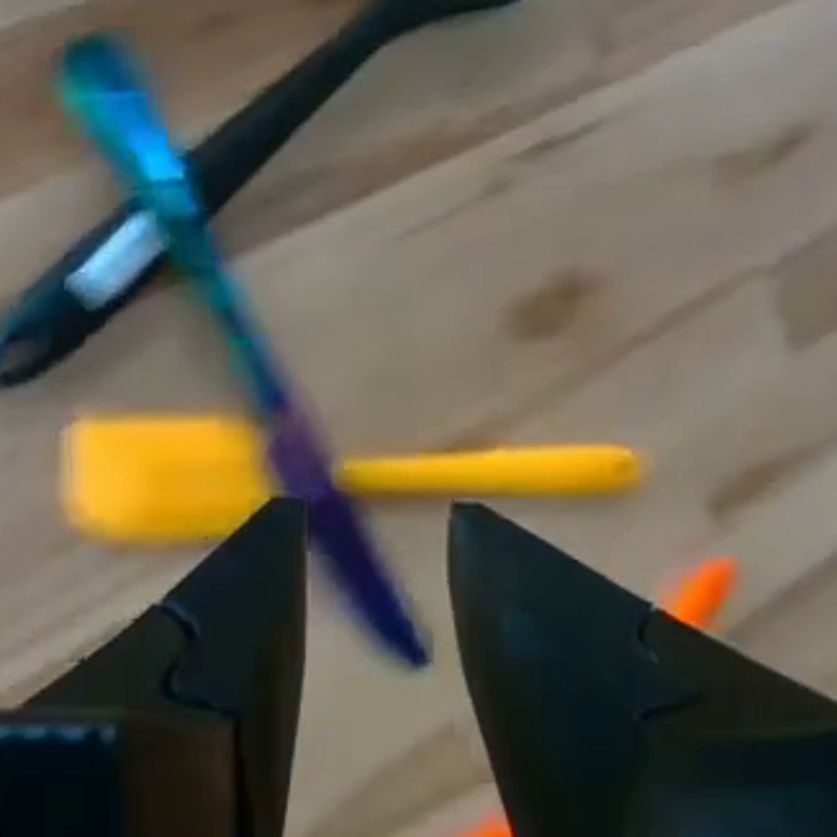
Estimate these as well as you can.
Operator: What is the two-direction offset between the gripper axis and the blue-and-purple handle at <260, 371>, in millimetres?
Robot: It's 22 mm left and 27 mm down in the gripper's frame.
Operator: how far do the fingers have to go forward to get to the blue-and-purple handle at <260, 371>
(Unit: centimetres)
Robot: 15.0 cm from the fingertips.
